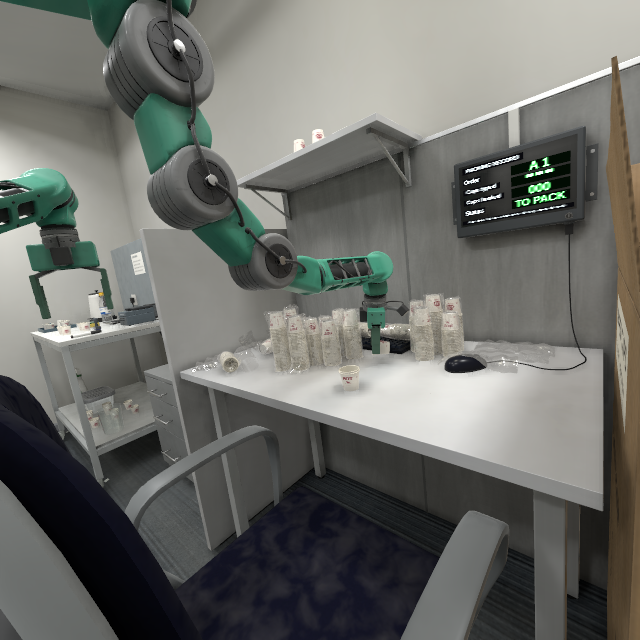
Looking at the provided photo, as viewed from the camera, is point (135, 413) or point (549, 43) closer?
point (549, 43)

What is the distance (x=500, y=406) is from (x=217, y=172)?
641 millimetres

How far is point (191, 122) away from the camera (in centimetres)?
43.7

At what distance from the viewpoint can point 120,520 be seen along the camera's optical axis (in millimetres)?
186

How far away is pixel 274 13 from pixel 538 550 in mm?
1995

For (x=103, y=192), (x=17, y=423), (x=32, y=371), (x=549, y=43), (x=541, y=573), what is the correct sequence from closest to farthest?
(x=17, y=423)
(x=541, y=573)
(x=549, y=43)
(x=32, y=371)
(x=103, y=192)

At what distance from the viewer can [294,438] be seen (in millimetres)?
1563

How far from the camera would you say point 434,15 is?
98.2 centimetres

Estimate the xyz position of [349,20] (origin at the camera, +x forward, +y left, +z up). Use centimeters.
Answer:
(116.1, -10.9, 110.8)

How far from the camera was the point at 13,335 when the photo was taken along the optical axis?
7.566ft

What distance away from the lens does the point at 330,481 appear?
5.130 ft

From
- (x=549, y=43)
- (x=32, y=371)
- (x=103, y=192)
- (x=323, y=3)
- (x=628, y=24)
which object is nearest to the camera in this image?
(x=628, y=24)

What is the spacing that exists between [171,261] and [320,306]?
0.648 m

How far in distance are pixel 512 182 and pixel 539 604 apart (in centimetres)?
91.2

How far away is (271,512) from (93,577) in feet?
2.200

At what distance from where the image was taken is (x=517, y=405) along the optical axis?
59.5 cm

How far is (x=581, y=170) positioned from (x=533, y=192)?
10.0 centimetres

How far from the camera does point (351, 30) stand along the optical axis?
3.820 feet

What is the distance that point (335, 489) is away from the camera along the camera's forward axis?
1504mm

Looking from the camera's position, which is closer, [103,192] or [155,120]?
[155,120]

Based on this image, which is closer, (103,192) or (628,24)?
(628,24)

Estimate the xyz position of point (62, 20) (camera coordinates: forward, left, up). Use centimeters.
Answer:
(177.8, 145.9, 169.7)

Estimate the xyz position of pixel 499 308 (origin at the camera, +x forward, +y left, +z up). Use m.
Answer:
(0.967, -0.553, 0.035)
